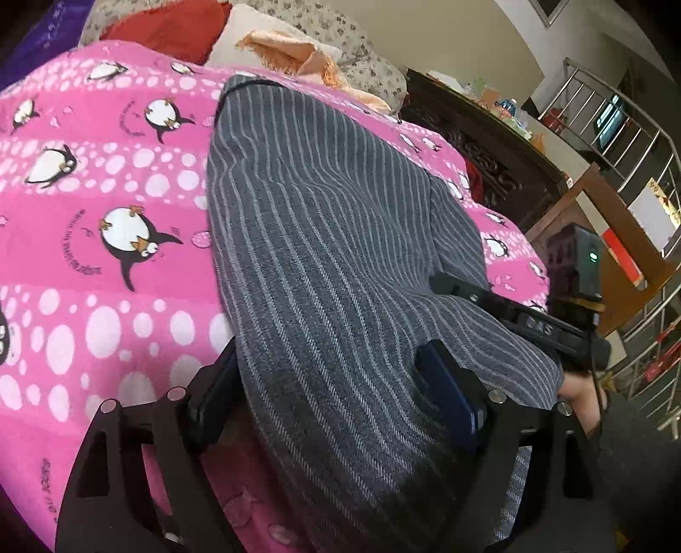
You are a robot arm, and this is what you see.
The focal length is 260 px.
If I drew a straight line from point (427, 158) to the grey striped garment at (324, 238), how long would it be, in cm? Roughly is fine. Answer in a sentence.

Point (427, 158) and the grey striped garment at (324, 238) are 39 centimetres apart.

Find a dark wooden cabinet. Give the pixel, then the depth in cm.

(481, 141), 78 centimetres

